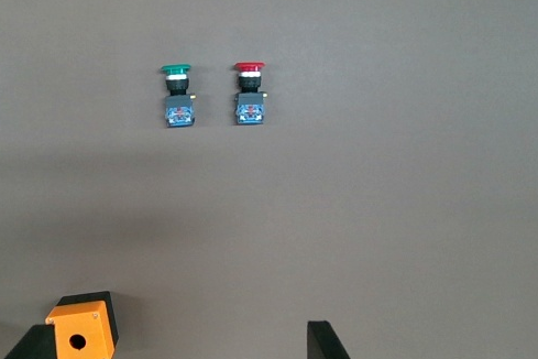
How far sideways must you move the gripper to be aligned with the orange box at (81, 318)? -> left 156 millimeters
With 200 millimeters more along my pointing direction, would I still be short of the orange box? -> yes
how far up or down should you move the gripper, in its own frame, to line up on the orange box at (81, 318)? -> down 176 millimeters
